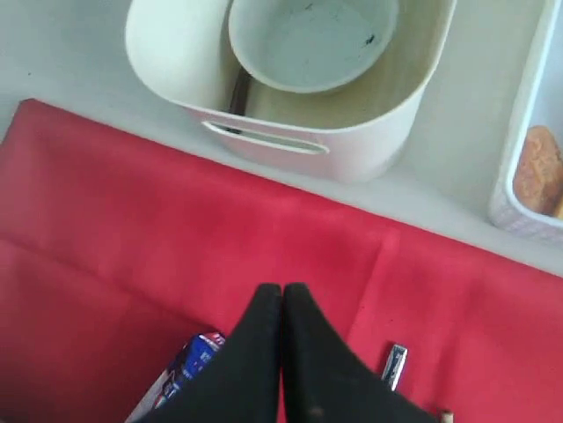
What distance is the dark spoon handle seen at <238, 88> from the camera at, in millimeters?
380 mm from the camera.
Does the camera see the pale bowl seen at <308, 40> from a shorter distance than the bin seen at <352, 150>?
No.
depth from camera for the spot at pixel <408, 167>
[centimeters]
Its depth is about 34.2 cm.
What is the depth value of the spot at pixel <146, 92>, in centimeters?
Somewhere near 41.0 cm.
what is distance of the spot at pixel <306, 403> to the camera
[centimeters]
I'd estimate 6.5 cm.
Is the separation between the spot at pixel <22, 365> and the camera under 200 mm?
No.
